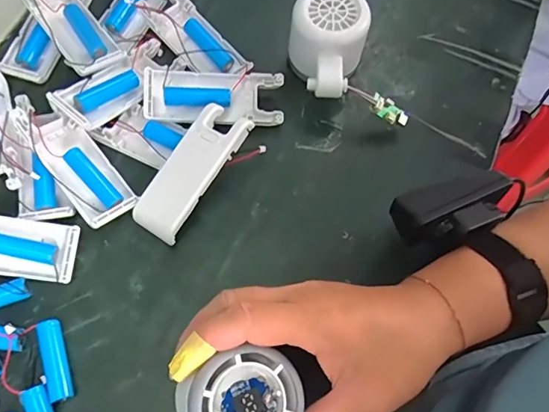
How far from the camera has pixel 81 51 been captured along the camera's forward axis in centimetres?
35.8

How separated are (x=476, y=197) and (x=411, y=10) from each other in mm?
211

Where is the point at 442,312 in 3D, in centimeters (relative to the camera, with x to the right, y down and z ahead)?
(9.2, 5.9, 25.0)

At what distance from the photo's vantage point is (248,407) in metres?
0.223

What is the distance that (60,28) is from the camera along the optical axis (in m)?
0.363

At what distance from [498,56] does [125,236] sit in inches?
13.41

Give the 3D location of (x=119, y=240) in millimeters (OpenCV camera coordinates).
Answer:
(-112, 25, 325)

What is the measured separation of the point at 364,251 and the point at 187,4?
9.91 inches

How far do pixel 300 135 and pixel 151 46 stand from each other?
0.143 meters

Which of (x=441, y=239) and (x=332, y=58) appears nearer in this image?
(x=441, y=239)

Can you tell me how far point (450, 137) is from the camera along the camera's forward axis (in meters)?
0.370

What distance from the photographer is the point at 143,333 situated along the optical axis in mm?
301

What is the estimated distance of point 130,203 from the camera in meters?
0.324

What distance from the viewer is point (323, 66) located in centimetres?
34.5

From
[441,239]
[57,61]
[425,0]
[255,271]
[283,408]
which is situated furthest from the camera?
[425,0]

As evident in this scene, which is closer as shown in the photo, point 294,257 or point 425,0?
point 294,257

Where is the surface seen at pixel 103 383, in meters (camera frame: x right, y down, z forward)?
(-0.111, 0.115, 0.287)

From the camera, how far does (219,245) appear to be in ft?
1.072

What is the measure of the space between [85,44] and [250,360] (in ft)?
0.899

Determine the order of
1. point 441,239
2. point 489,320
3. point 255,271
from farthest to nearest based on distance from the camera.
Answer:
point 255,271 → point 441,239 → point 489,320

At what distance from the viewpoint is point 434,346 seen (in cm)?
24.1

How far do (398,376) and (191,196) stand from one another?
0.579 ft
